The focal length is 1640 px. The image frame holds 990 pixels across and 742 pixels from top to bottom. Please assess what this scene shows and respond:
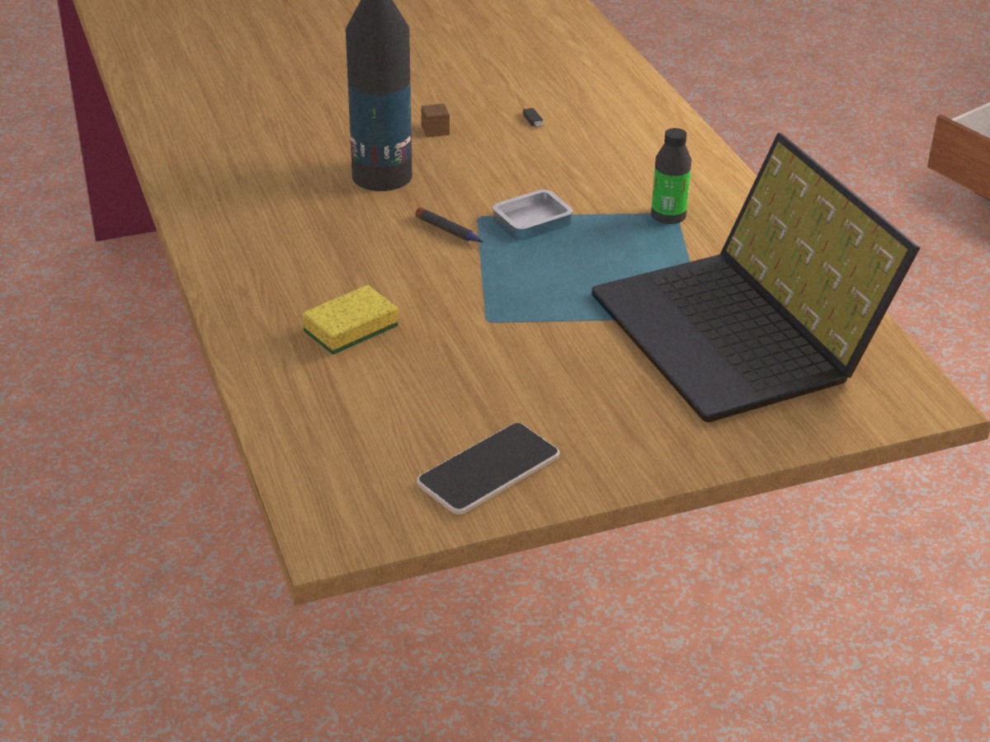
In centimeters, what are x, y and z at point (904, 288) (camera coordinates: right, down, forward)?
(83.9, -16.8, 336.4)

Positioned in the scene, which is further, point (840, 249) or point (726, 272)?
point (726, 272)

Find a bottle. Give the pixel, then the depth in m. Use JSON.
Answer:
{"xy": [671, 179], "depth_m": 2.260}

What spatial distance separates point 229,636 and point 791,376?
1041mm

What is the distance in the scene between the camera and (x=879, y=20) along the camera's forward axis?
172.64 inches

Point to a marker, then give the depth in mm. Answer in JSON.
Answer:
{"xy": [446, 225], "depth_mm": 2270}

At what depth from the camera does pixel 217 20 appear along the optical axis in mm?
2811

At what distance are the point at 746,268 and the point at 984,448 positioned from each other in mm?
995

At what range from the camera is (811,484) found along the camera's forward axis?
2.874 m

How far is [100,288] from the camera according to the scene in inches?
130.94

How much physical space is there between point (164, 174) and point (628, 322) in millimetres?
754

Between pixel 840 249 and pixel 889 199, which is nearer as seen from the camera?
pixel 840 249

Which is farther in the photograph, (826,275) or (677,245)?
(677,245)

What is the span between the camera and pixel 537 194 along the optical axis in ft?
7.645

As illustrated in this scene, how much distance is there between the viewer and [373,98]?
2277 millimetres

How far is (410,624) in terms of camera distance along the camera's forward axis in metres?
2.592

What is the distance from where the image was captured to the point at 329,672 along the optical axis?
2.509m

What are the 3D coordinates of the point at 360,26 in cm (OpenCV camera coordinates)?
(-18.2, -46.7, 222.8)

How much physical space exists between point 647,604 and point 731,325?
0.698 metres
